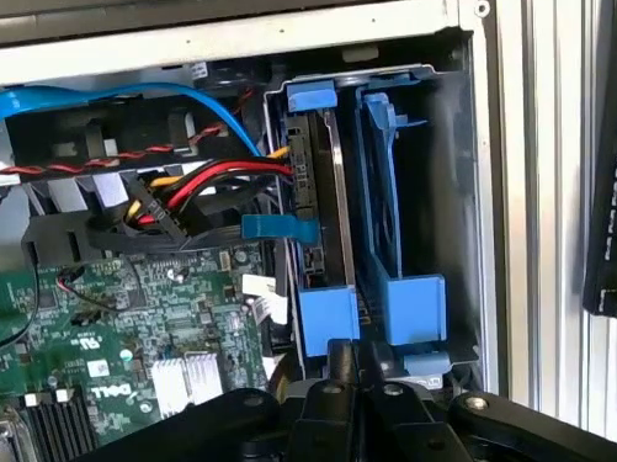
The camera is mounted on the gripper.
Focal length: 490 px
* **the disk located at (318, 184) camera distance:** 6.9 in
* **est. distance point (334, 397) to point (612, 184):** 11.6 in
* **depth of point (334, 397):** 4.2 in
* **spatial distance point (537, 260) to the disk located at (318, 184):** 9.5 in
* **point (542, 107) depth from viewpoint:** 12.7 in
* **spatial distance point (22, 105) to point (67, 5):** 1.4 in
